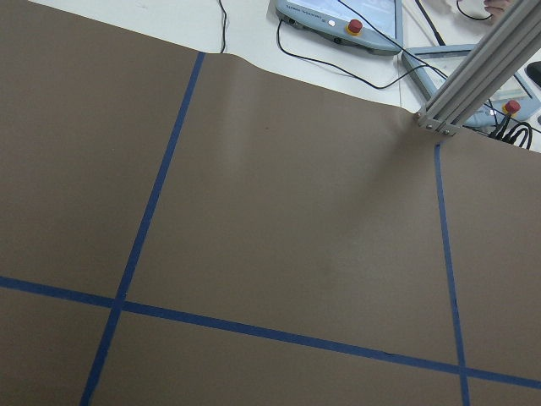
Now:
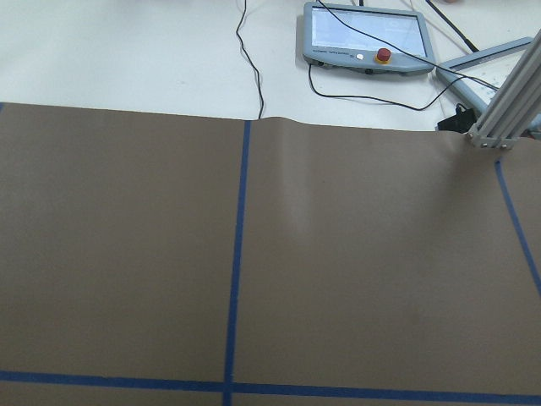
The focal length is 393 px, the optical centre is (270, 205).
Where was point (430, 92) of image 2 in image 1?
[392, 74]
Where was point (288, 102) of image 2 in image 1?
[251, 51]
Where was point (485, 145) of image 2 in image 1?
[430, 126]
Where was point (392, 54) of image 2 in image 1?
[363, 28]
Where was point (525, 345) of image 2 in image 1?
[424, 313]
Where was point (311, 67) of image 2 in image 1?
[281, 23]
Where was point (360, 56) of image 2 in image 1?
[332, 22]
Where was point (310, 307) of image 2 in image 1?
[224, 243]
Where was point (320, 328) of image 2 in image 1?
[230, 264]
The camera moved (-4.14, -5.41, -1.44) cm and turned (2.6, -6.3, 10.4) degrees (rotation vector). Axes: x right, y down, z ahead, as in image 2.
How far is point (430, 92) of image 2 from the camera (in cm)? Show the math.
Match in image 1: (392, 74)
Lens distortion: small
With the camera's turn undone = (392, 74) rotated by (-2.6, 6.3, -10.4) degrees = (414, 65)
Parallax in y = 65 - 92 = -27 px
Pixels from centre = 65 - 205 = -140 px
Depth = (focal length × move down - pixels from centre × move ahead) / parallax = (393 × (-5.41) - (-140) × (-1.44)) / (-27) = (-2126.13 - 201.6) / (-27) = -2327.73 / (-27) = 86.2 cm
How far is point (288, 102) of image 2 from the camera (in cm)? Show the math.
Match in image 1: (251, 51)
Lens distortion: small
With the camera's turn undone = (251, 51) rotated by (-2.6, 6.3, -10.4) degrees = (269, 74)
Parallax in y = 74 - 102 = -28 px
Pixels from centre = 74 - 205 = -131 px
Depth = (focal length × move down - pixels from centre × move ahead) / parallax = (393 × (-5.41) - (-131) × (-1.44)) / (-28) = (-2126.13 - 188.64) / (-28) = -2314.77 / (-28) = 82.7 cm
